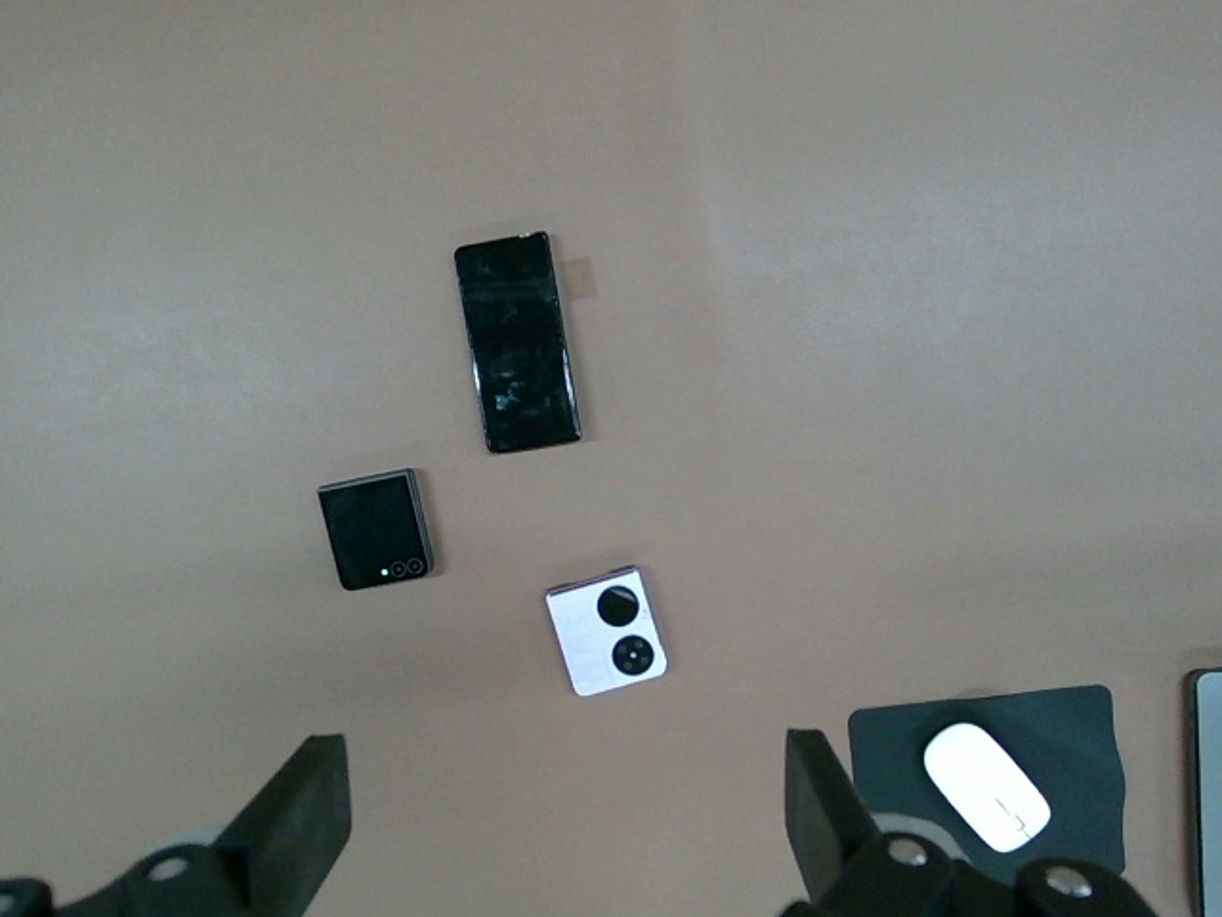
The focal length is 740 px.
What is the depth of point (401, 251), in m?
0.559
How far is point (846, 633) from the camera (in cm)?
57.9
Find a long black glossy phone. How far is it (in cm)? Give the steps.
Location: (506, 276)
Endpoints: (500, 239), (535, 448)
Apparent size = √((535 − 500)² + (448 − 239)²) = 212 px
Real size ≈ 15.8 cm
Distance from the camera = focal length × real size / apparent size = 740 × 15.8 / 212 = 55.2 cm
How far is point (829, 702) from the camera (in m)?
0.584
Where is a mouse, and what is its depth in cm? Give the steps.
Location: (969, 768)
Endpoints: (938, 732), (1032, 840)
Apparent size = √((1032 − 938)² + (840 − 732)²) = 143 px
Real size ≈ 11.1 cm
Distance from the camera = focal length × real size / apparent size = 740 × 11.1 / 143 = 57.4 cm
